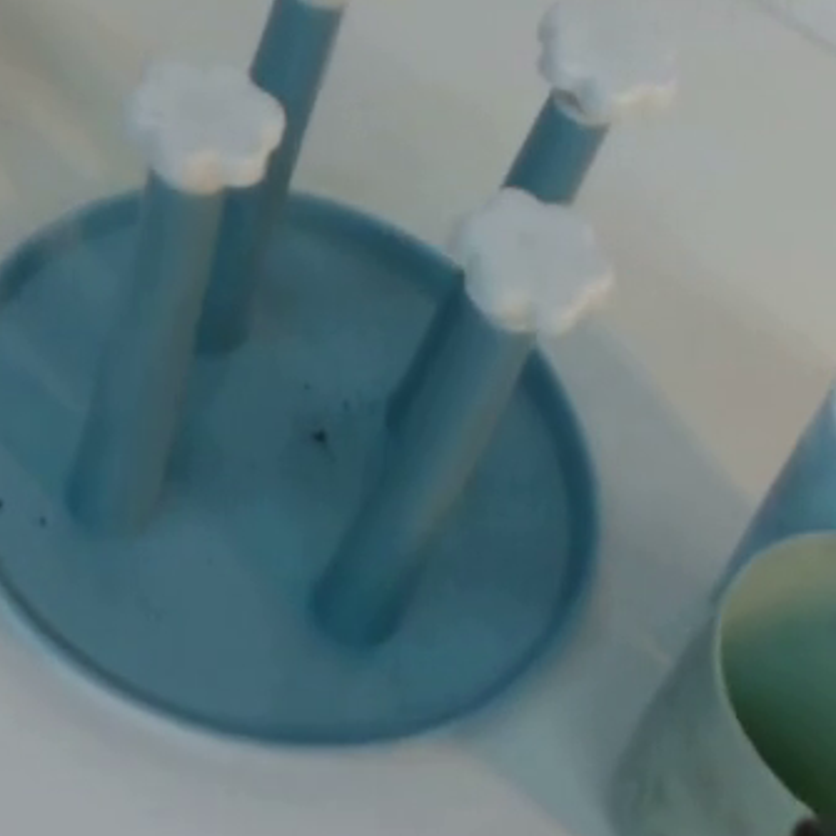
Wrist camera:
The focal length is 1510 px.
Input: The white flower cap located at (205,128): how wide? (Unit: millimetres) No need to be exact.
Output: 28
